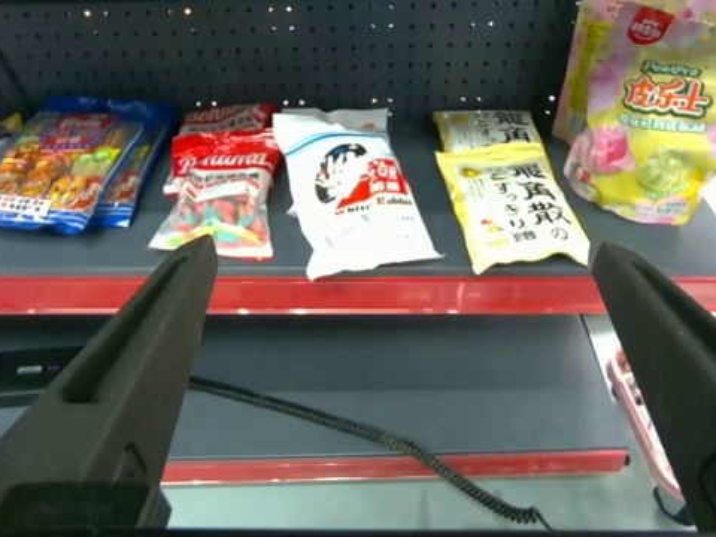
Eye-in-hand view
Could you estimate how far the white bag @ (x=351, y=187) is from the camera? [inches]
19.5 in.
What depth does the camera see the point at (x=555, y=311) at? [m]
0.487 m.
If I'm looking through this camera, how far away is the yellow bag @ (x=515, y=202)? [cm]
50.9 cm.
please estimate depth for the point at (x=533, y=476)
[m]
0.743 m.
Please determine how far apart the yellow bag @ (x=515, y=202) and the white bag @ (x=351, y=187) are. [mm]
172 mm.
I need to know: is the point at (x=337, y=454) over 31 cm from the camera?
Yes.
